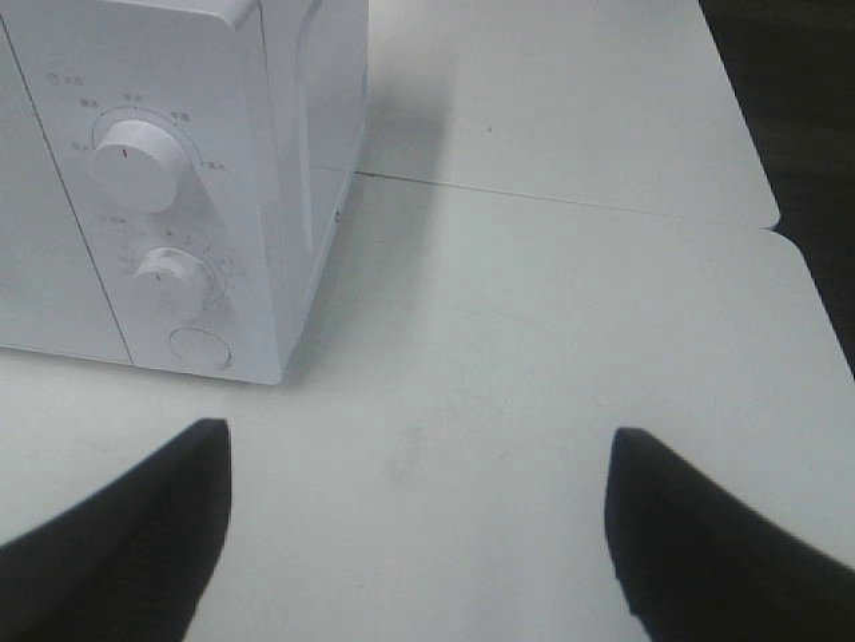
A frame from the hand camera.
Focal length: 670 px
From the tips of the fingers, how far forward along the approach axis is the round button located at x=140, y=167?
About 7.3in.
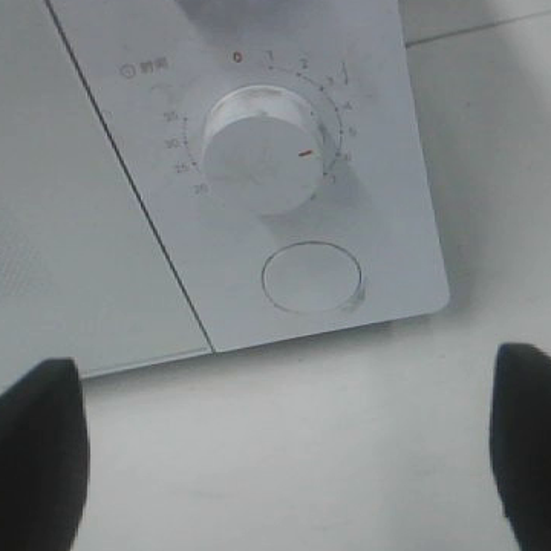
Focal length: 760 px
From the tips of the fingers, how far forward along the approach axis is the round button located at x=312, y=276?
About 5.5in.
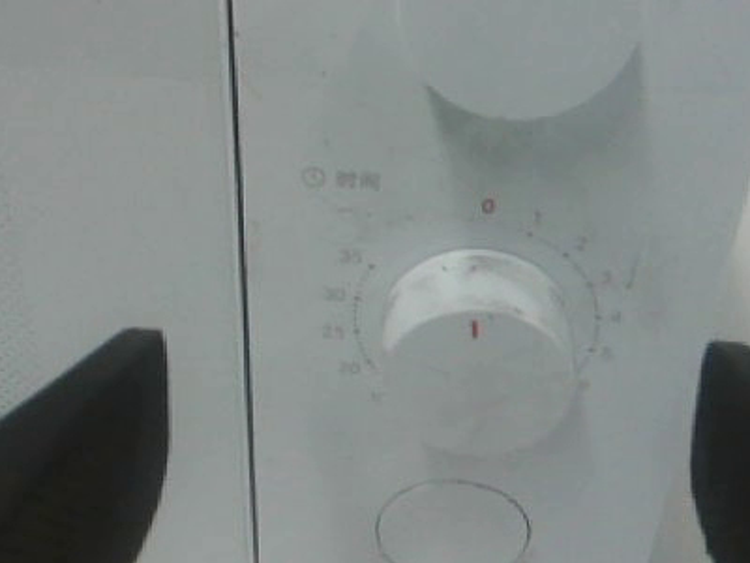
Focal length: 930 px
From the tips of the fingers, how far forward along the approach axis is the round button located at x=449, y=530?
About 2.7in.
